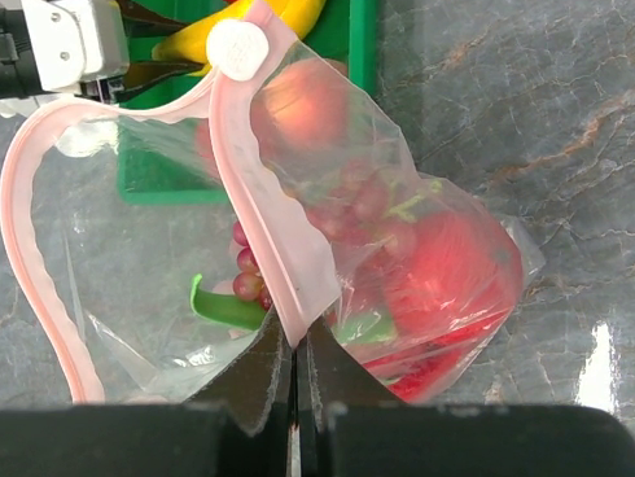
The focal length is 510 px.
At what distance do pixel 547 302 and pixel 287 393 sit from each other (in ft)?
1.08

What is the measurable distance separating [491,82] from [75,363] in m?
0.34

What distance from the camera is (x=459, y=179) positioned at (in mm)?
393

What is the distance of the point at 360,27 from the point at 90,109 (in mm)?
235

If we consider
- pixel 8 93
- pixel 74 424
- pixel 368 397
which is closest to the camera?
pixel 74 424

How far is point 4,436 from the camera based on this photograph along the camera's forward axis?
0.03m

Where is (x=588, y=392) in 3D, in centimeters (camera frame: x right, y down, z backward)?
(18.8, 10.6, -35.2)

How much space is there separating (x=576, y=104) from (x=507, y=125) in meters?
0.05

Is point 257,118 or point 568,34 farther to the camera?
point 568,34

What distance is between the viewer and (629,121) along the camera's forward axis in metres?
0.34

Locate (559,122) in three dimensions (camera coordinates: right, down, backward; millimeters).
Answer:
(171, -82, -362)

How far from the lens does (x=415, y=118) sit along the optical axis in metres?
0.41

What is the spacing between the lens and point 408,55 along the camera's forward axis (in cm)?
41.1

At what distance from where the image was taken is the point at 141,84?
1.221ft

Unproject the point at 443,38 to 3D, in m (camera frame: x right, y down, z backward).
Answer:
(0.099, -0.157, -0.399)

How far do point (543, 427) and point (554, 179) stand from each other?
368 mm

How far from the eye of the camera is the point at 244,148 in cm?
13.8

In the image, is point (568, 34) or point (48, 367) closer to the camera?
point (568, 34)

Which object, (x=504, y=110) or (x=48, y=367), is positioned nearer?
(x=504, y=110)

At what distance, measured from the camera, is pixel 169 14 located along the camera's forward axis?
1.663 ft

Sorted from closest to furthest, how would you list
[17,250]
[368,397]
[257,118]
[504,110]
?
[368,397], [257,118], [17,250], [504,110]

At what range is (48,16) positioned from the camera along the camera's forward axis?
0.27 metres

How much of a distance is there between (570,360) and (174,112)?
323 mm
